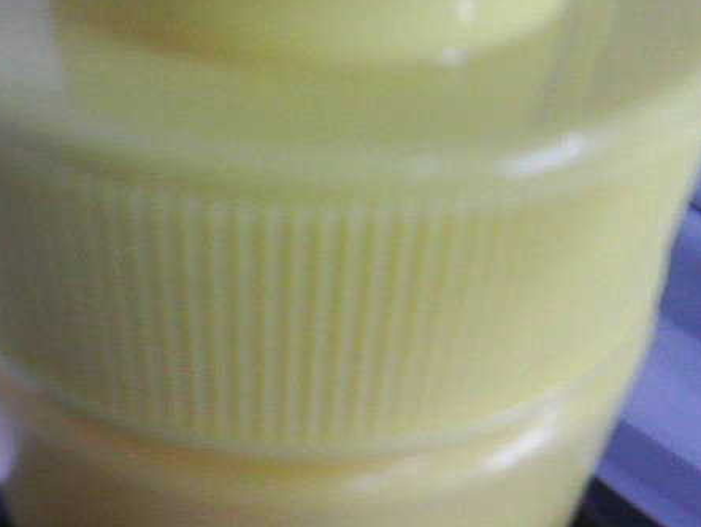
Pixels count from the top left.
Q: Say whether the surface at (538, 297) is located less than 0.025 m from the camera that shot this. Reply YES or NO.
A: NO
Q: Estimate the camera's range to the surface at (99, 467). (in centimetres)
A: The depth is 4.3 cm.
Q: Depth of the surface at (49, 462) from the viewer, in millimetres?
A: 44 mm.
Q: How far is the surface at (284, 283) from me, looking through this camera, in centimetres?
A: I'd estimate 3.8 cm.
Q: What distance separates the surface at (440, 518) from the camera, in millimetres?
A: Close to 44 mm.
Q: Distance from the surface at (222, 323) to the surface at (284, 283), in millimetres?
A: They're about 4 mm apart.
